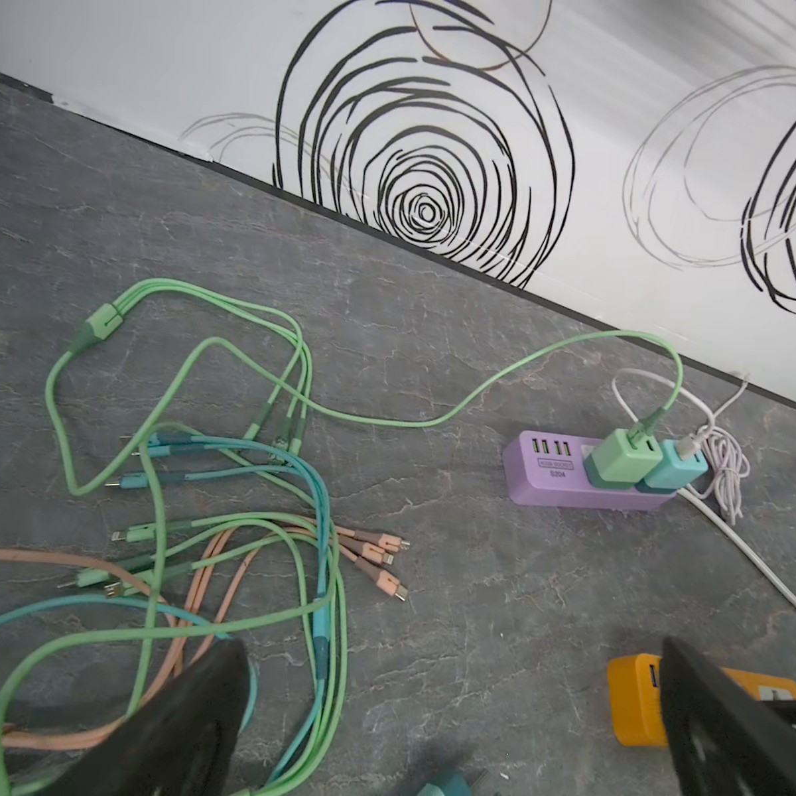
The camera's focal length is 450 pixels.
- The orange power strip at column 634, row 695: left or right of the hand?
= right
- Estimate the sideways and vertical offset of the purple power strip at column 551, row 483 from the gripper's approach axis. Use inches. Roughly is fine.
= right by 3 / down by 5
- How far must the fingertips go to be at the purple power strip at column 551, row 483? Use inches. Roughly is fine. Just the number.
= 11
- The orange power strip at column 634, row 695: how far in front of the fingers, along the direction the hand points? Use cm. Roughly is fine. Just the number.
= 12
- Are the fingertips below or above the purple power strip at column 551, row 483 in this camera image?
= below
